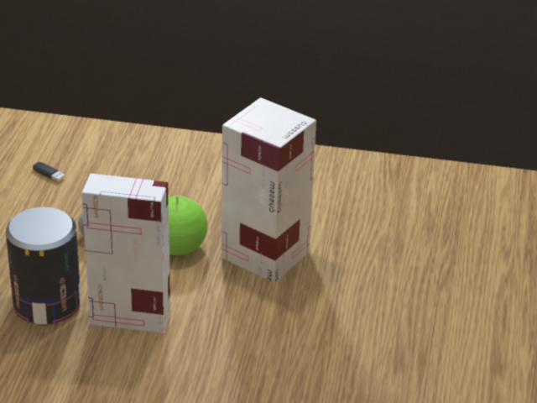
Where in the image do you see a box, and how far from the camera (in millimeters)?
[127,252], 1538 millimeters

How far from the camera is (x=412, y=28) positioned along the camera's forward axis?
2046 millimetres

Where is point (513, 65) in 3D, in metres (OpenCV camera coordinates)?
(0.339, -0.188, 2.053)

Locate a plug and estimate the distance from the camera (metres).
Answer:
[48, 171], 1.821 metres

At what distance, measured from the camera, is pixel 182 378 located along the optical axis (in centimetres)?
154.1

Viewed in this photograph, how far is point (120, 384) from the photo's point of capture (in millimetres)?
1532

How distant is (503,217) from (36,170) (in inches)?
22.56

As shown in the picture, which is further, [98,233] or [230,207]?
[230,207]

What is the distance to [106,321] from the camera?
160.0 cm

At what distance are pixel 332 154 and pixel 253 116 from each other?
289 millimetres

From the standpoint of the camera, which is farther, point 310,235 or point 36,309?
point 310,235

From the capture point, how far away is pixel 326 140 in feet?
7.15

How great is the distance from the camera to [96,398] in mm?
1514

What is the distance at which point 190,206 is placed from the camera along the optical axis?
1.68m

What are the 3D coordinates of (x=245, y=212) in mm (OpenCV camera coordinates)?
(-26, 13, 1643)

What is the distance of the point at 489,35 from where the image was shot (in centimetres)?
203.2

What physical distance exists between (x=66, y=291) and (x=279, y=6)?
2.117ft

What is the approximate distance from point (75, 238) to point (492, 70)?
2.449ft

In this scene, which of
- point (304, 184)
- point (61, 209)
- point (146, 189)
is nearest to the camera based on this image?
point (146, 189)
